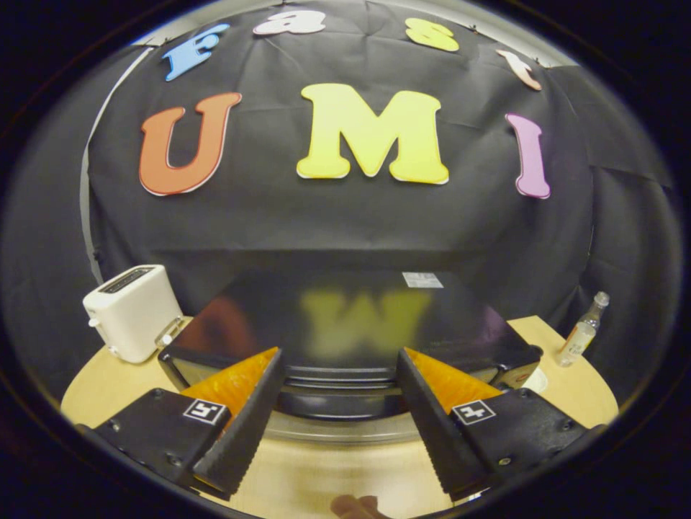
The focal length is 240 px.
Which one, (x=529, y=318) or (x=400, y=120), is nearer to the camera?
(x=400, y=120)

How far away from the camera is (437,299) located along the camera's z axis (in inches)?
9.80

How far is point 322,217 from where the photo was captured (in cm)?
48.2

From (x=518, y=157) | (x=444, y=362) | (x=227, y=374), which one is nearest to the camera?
(x=227, y=374)

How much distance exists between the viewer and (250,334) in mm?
179

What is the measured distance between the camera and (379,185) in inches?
18.61

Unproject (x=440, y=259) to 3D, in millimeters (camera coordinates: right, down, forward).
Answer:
(221, -3, 521)

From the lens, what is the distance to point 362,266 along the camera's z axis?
1.678 ft

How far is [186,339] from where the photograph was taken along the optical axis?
15.8 centimetres

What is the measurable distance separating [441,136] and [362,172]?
23.0cm

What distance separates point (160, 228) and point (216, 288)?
0.771 ft

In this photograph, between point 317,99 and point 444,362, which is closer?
point 444,362

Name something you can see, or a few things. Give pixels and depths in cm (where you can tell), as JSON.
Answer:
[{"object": "black toaster oven", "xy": [348, 324], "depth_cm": 20.1}, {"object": "white toaster", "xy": [130, 311]}, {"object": "small clear bottle", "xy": [582, 331]}]

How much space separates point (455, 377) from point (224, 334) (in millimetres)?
178

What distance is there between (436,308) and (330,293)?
118 mm

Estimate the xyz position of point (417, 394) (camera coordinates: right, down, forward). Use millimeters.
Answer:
(36, 76, 94)

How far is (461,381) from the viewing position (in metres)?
0.091

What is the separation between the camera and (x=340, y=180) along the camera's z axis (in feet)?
1.525
